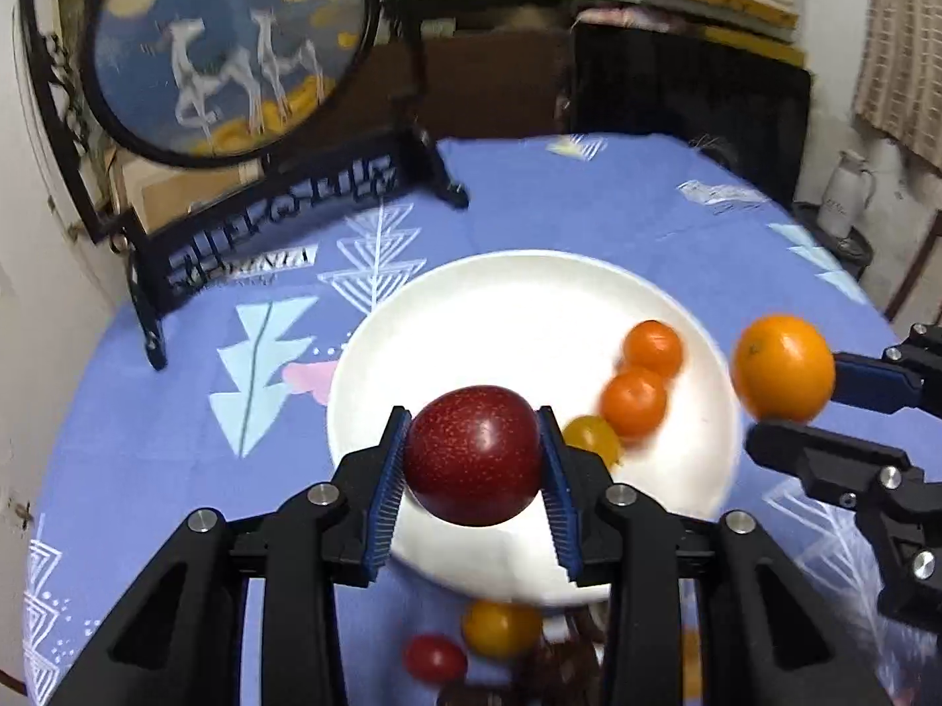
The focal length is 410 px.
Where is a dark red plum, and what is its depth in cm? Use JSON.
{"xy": [474, 456], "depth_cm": 9.0}
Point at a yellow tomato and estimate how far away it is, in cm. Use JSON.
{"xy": [592, 439], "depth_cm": 20.1}
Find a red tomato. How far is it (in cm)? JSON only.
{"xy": [435, 659], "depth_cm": 13.6}
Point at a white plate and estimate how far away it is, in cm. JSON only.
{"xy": [510, 307], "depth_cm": 31.7}
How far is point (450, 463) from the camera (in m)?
0.090
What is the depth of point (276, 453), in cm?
24.4
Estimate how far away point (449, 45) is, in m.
0.926
